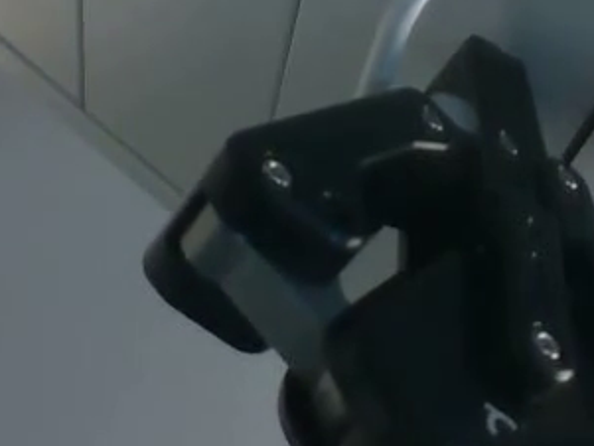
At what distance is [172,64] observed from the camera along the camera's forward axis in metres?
0.356

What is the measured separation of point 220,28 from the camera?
1.062 feet

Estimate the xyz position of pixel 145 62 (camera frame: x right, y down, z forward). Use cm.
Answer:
(-4.6, -4.9, 36.8)

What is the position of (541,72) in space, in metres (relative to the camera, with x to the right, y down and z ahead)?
(0.050, -0.031, 0.247)

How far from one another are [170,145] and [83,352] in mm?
861

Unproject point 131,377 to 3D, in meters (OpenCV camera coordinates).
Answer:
(-0.167, 0.157, 1.209)

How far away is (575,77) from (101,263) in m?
1.024

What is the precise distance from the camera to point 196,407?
1.194 m

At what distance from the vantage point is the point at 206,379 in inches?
47.13

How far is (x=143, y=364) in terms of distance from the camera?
1.210 metres

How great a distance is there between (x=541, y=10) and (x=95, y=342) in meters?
1.029

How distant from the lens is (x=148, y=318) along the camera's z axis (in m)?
1.217

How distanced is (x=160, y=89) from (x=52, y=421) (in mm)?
902

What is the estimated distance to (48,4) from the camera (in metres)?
0.391

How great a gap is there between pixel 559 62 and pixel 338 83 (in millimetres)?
70

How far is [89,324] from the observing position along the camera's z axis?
4.019ft

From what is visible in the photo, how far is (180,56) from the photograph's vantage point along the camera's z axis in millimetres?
349
